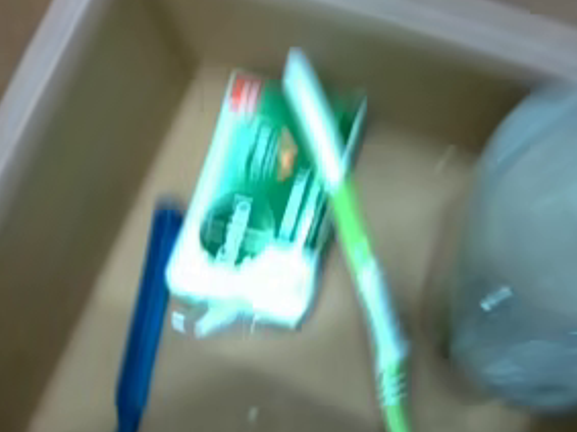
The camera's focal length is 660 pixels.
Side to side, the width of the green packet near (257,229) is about 5 cm.
